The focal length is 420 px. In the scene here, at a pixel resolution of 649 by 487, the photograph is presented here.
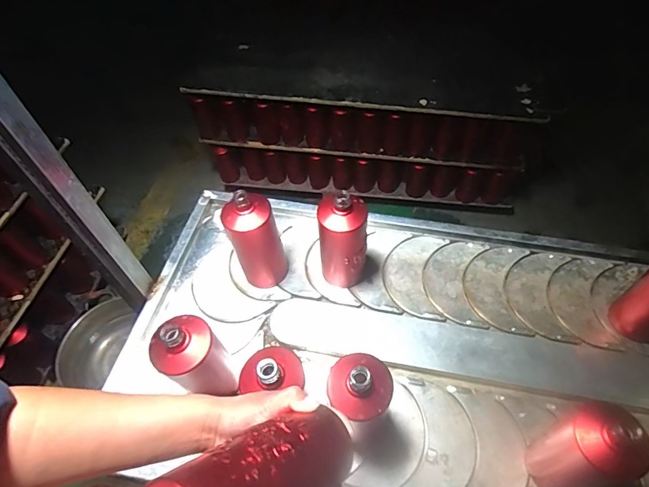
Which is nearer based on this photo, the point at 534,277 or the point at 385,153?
the point at 534,277

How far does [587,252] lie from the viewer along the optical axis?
2.589ft

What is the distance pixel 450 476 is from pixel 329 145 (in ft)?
3.798

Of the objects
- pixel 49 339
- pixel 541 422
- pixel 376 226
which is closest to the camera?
pixel 541 422

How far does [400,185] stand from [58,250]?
3.832 feet

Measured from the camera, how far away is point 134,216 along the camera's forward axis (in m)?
1.732

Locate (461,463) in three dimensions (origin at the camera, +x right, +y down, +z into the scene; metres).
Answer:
(0.201, 0.320, 0.609)

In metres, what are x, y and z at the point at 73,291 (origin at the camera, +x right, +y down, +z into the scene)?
(-0.819, 0.157, 1.415)

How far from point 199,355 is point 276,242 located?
12.23 inches

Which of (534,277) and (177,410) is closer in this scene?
(177,410)

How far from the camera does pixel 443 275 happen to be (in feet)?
2.600

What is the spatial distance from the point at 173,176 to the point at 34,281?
0.683 meters

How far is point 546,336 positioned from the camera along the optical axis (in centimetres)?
70.4

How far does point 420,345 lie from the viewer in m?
0.698

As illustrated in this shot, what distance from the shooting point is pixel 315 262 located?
0.819 metres

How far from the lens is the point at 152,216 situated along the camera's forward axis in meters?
1.715

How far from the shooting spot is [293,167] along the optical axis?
1.677 m

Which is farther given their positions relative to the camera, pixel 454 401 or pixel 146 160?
pixel 146 160

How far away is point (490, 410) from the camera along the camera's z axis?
0.649 metres

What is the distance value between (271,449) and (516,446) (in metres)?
0.452

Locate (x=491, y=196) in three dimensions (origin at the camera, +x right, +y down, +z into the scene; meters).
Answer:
(0.653, -0.185, 1.614)

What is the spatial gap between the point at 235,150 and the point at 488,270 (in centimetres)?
111.8

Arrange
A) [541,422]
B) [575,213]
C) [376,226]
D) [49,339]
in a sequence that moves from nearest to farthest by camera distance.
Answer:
[541,422]
[376,226]
[49,339]
[575,213]
